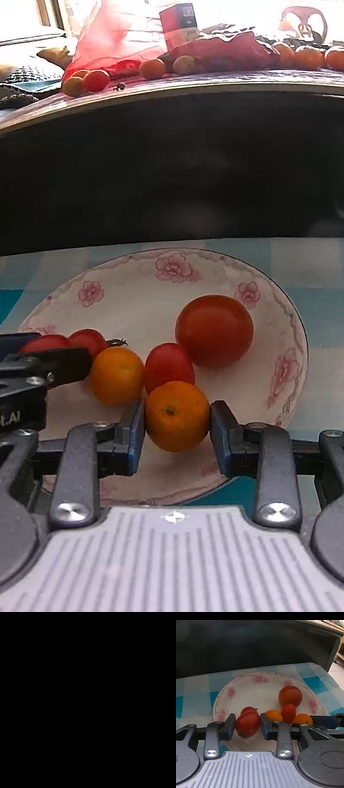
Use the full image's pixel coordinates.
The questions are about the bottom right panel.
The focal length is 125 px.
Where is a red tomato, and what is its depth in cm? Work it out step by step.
Position in the image: (248, 724)
Edges: (243, 713), (253, 735)
Span in pixels = √((253 - 243)² + (735 - 713)²) = 24 px
Physical span ≈ 2.8 cm
Distance from the camera = focal length · physical span / span in pixels = 125 · 2.8 / 24 = 14.6 cm
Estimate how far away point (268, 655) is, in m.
0.29
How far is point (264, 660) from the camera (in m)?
0.29
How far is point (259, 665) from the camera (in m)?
0.30
